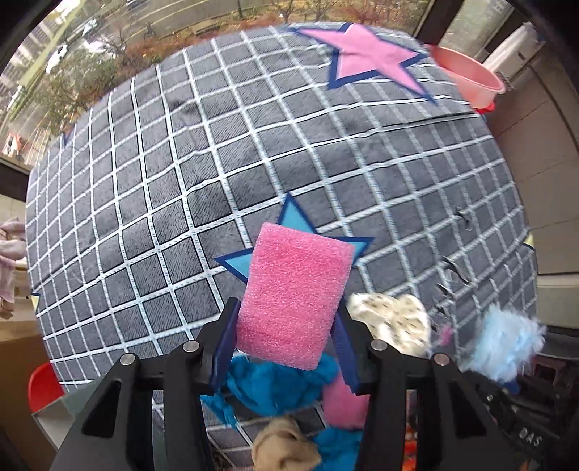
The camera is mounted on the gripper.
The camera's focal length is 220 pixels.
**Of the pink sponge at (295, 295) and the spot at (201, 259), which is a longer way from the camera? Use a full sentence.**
Out of the pink sponge at (295, 295) and the spot at (201, 259), the one further from the camera is the spot at (201, 259).

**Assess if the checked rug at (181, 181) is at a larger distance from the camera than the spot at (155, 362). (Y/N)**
Y

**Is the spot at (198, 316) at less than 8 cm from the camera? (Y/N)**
N

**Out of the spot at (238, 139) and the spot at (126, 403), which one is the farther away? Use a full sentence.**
Of the two, the spot at (238, 139) and the spot at (126, 403), the farther is the spot at (238, 139).

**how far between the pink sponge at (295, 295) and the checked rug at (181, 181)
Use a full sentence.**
From the pink sponge at (295, 295) to the checked rug at (181, 181) it is 15.8 cm.

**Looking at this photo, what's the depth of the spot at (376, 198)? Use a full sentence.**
The distance from the camera to the spot at (376, 198) comes out to 18.3 cm.

